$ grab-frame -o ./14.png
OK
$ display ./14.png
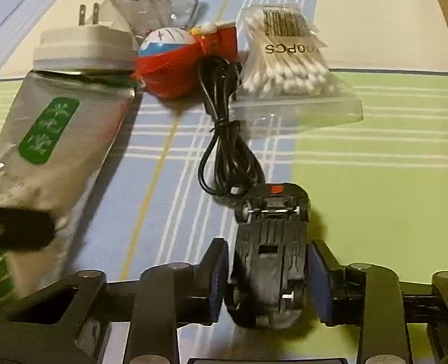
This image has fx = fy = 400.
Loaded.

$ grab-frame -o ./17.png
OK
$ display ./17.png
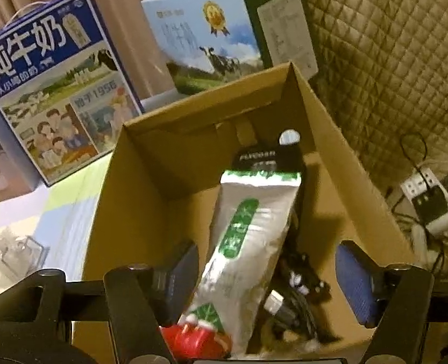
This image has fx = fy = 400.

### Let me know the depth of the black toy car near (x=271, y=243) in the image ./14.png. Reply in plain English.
I'd estimate 14.5 centimetres.

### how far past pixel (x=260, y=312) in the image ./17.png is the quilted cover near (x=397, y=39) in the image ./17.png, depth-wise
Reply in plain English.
Roughly 37.6 centimetres.

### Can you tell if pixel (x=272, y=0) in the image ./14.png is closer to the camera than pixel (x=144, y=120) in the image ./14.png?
no

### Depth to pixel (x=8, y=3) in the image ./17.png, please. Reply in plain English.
It's roughly 138.5 centimetres from the lens.

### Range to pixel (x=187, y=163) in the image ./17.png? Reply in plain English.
Approximately 50.4 centimetres.

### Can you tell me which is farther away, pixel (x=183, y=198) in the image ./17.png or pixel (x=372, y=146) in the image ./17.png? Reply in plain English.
Pixel (x=372, y=146) in the image ./17.png is deeper.

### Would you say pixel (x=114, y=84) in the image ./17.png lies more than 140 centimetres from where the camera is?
no

